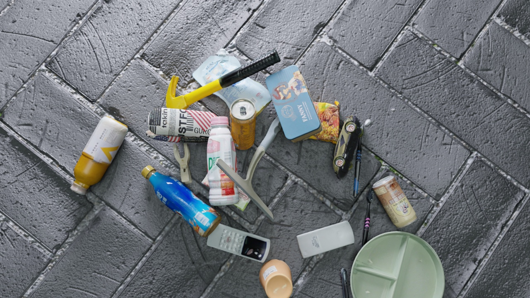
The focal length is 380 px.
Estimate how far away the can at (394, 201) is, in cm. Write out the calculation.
Opposite edges: (381, 179), (408, 224)
True size ~ 12.9 cm
Size in the image = sqrt((408 - 381)**2 + (224 - 179)**2) = 52 px
Distance from the camera = focal length * true size / size in the image = 380 * 12.9 / 52 = 94.3 cm
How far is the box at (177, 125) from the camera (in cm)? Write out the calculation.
Opposite edges: (147, 122), (210, 128)
True size ~ 14.8 cm
Size in the image = sqrt((210 - 147)**2 + (128 - 122)**2) = 63 px
Distance from the camera = focal length * true size / size in the image = 380 * 14.8 / 63 = 89.3 cm
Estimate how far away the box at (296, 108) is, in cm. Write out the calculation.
Opposite edges: (280, 70), (306, 138)
True size ~ 17.2 cm
Size in the image = sqrt((306 - 280)**2 + (138 - 70)**2) = 73 px
Distance from the camera = focal length * true size / size in the image = 380 * 17.2 / 73 = 89.5 cm
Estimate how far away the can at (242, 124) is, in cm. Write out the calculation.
Opposite edges: (242, 98), (242, 150)
True size ~ 11.9 cm
Size in the image = 150 - 98 = 52 px
Distance from the camera = focal length * true size / size in the image = 380 * 11.9 / 52 = 87.0 cm
